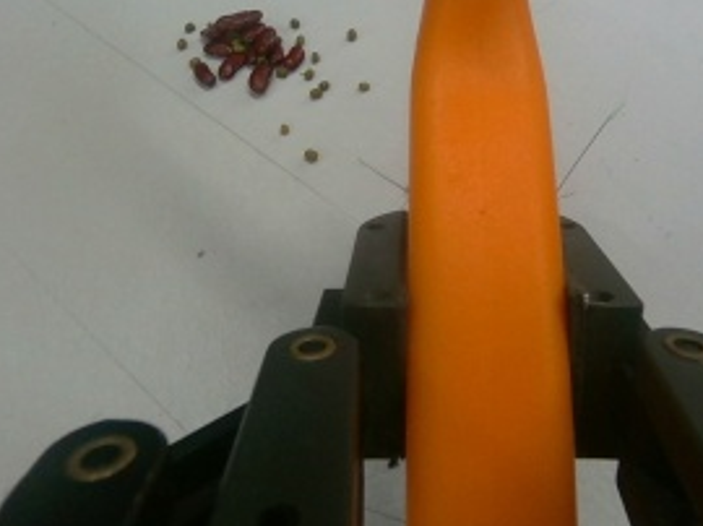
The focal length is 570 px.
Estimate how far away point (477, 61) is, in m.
0.10
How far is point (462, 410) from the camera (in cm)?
7.6
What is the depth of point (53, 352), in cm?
18.9
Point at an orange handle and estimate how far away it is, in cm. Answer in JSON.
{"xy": [490, 423], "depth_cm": 7.5}
